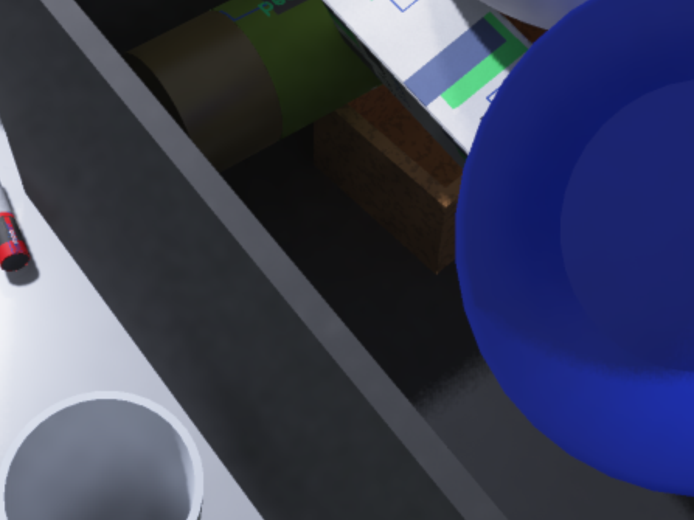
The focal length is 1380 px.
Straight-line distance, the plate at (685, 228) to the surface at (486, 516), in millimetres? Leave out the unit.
134
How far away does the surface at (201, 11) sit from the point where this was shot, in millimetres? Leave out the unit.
612
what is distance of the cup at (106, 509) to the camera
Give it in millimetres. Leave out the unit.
548
